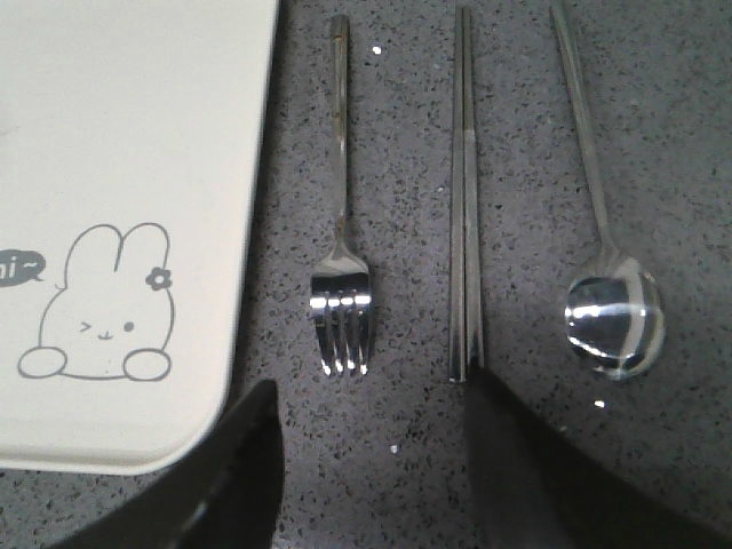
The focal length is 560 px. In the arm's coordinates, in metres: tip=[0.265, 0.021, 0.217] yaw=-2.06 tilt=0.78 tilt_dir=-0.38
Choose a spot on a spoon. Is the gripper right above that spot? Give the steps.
Spoon: pixel (613, 313)
Where the gripper would land: (406, 458)
Offset right in the image ~ 0.083 m
Offset up in the image ~ 0.051 m
Image right, in the arm's axes = (cos(yaw), sin(yaw)) = (cos(-2.06), sin(-2.06)) = (-0.470, -0.883)
Image up, in the arm's axes = (-sin(yaw), cos(yaw)) = (0.883, -0.470)
Move = offset right * image right + offset up * image up = 0.083 * (-0.470, -0.883) + 0.051 * (0.883, -0.470) = (0.006, -0.097) m
New position = tip + move = (0.265, 0.021) + (0.006, -0.097) = (0.271, -0.076) m
Distance to move = sqrt(0.006**2 + (-0.097)**2) = 0.097 m
Lined up (within 0.02 m)? 0.097 >= 0.02, so no
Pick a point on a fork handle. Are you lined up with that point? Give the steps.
Fork handle: pixel (339, 23)
Where the gripper would land: (406, 458)
Offset right in the image ~ -0.024 m
Offset up in the image ~ 0.211 m
Image right, in the arm's axes = (cos(yaw), sin(yaw)) = (cos(-2.06), sin(-2.06)) = (-0.470, -0.883)
Image up, in the arm's axes = (-sin(yaw), cos(yaw)) = (0.883, -0.470)
Move = offset right * image right + offset up * image up = -0.024 * (-0.470, -0.883) + 0.211 * (0.883, -0.470) = (0.198, -0.078) m
New position = tip + move = (0.265, 0.021) + (0.198, -0.078) = (0.463, -0.057) m
Distance to move = sqrt(0.198**2 + (-0.078)**2) = 0.213 m
Lined up (within 0.02 m)? 0.213 >= 0.02, so no
